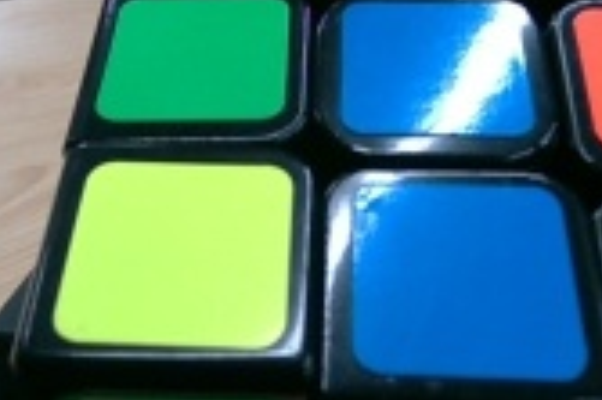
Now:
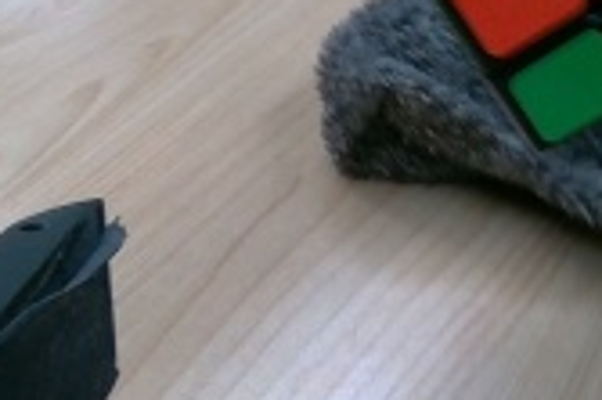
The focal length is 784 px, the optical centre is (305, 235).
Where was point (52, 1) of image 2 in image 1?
[14, 79]
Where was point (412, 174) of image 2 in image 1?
hidden
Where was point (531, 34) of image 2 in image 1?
moved
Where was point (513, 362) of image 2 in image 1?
out of view
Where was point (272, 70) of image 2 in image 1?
hidden
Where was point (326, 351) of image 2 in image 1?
out of view
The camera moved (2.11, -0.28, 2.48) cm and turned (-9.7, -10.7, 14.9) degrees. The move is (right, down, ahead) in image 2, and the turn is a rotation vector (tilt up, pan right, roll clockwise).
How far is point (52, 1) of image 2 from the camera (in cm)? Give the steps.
Match in image 1: (14, 79)
Lens distortion: small
Corrected for the turn = (14, 79) rotated by (9.7, 10.7, -14.9) degrees = (116, 11)
Disparity in x = 116 - 52 = 64 px
Pixels from centre = 116 - 305 = -189 px
Depth = (focal length · move right - pixels from centre · move ahead) / disparity = (784 · 2.11 - (-189) · 2.48) / 64 = (1654.24 - (-468.72)) / 64 = 2122.96 / 64 = 33.2 cm
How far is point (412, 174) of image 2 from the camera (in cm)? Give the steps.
Match in image 1: hidden, so can't triangulate
Depth by eye ≈ 24.6 cm
